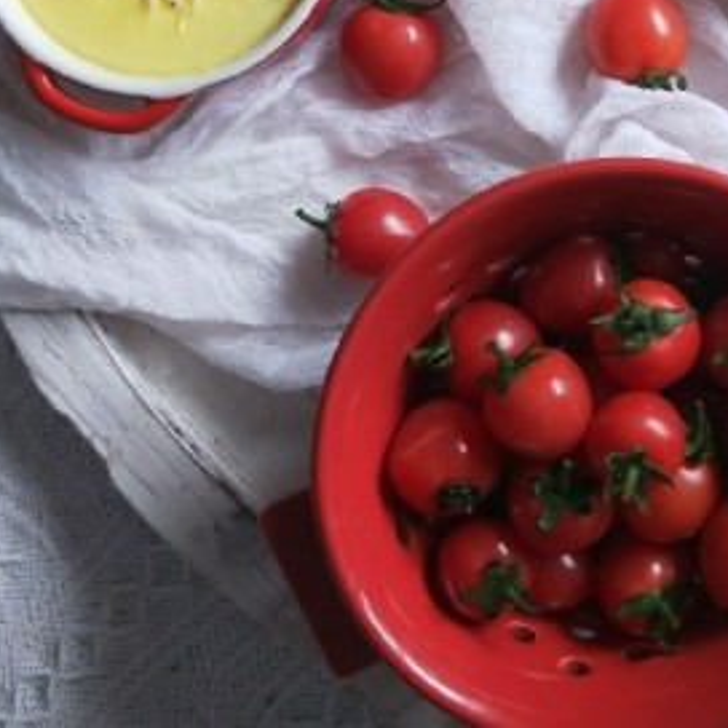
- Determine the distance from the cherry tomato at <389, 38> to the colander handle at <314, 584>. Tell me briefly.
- Somewhere around 0.159 m.
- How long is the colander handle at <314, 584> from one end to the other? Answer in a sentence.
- It's about 0.053 m long.
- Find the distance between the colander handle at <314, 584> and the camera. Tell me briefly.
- Depth: 0.815 m.
